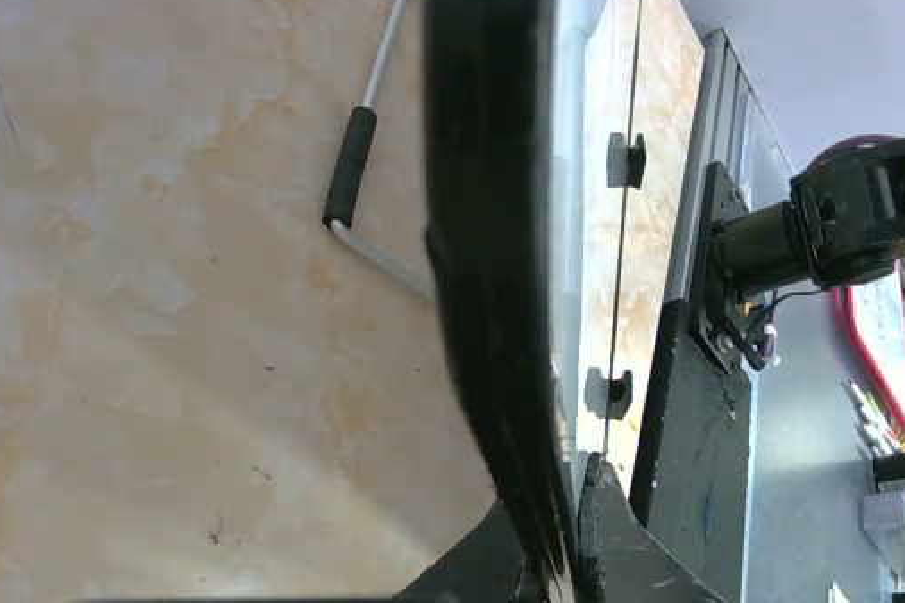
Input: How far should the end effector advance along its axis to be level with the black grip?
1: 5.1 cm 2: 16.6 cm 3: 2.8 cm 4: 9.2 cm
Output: 2
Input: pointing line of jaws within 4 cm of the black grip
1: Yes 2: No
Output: 2
